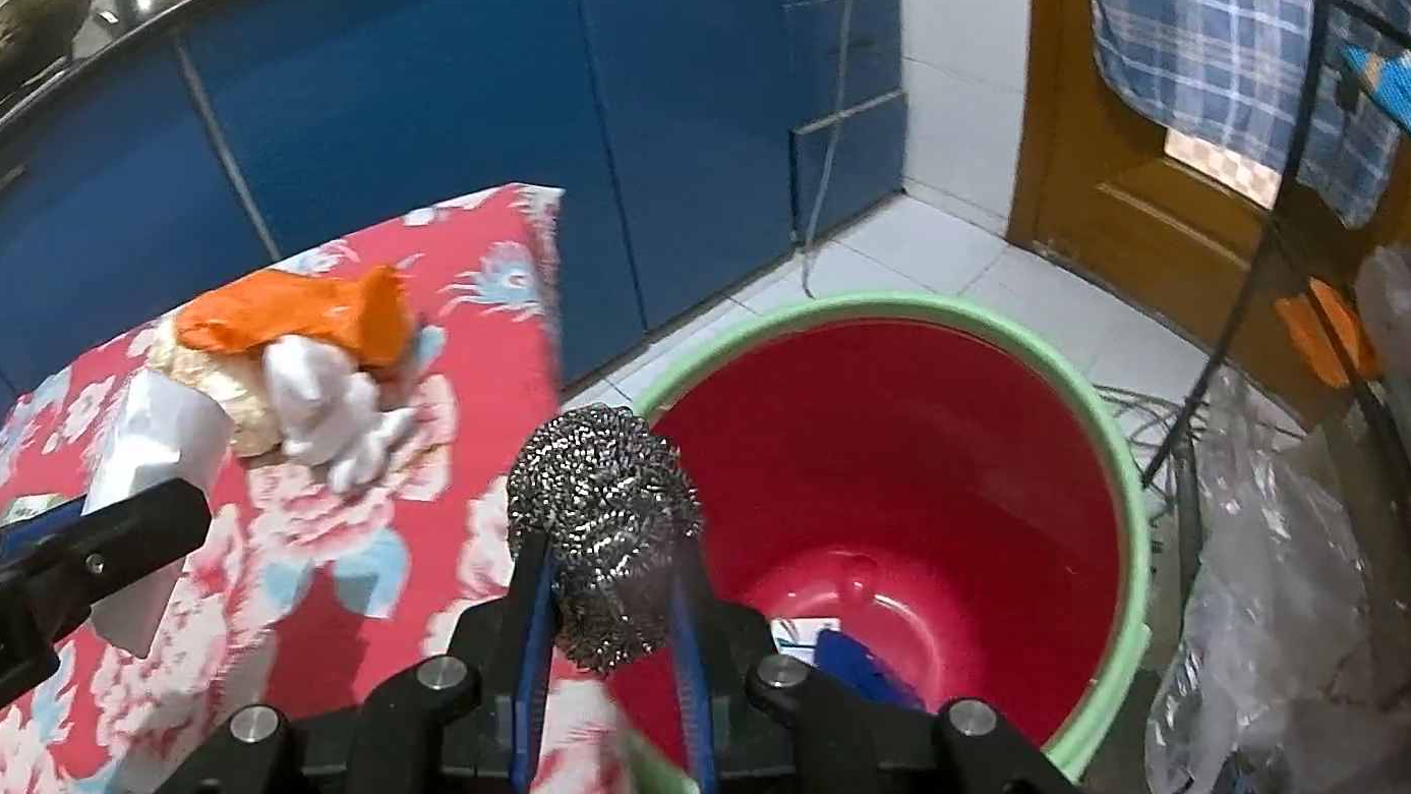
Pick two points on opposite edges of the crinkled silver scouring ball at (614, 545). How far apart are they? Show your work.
True size ≈ 5.4 cm
Endpoints: (555, 418), (663, 648)
Size in the image = √((663 - 555)² + (648 - 418)²) = 254 px
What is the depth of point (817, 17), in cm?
91.3
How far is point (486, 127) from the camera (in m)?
0.717
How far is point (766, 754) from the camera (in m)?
0.065
